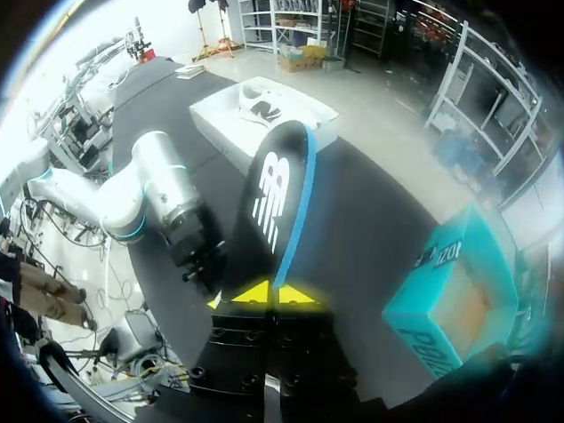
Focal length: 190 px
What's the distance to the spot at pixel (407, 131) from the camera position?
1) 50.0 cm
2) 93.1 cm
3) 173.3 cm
3)
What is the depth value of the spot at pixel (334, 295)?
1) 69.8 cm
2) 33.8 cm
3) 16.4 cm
2)
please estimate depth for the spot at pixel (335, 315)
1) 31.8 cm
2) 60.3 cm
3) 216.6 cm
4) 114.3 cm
1)
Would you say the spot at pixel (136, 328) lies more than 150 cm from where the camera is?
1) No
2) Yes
1)
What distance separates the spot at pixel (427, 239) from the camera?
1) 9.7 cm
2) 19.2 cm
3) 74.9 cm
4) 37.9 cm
4)
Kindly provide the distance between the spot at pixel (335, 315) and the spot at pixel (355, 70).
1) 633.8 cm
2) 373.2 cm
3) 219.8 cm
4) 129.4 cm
2)
